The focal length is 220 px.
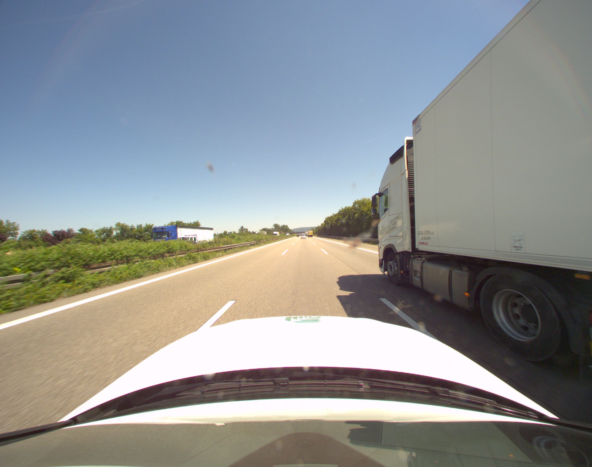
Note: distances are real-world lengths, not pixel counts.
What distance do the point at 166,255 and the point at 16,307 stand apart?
618 centimetres

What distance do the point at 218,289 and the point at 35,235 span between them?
302ft

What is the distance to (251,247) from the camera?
86.8ft

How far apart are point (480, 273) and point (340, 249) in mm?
17711

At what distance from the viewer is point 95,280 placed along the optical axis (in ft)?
21.9

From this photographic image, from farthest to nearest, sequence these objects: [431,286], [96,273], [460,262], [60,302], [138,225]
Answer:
[138,225] > [96,273] > [60,302] > [431,286] > [460,262]

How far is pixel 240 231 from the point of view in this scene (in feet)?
96.0

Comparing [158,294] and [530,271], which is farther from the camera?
[158,294]

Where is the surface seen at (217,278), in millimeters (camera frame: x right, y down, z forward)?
(-3001, 1639, 8008)

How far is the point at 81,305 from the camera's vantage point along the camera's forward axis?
496 cm

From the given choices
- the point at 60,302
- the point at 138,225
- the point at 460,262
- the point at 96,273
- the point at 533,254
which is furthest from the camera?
the point at 138,225

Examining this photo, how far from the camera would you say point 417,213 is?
4.95 m

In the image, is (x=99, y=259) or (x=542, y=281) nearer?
(x=542, y=281)

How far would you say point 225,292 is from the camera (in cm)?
593

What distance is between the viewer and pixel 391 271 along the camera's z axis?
6.49 metres

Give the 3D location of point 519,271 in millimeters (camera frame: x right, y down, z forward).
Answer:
(3220, 572, 3259)

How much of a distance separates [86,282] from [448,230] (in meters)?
9.22

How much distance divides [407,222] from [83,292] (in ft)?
29.1

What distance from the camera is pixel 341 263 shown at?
1136 cm

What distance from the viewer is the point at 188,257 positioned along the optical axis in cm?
1240

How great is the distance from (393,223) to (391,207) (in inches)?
23.1

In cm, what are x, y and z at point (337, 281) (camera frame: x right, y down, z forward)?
(121, 156, 709)

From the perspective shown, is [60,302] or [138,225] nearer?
[60,302]
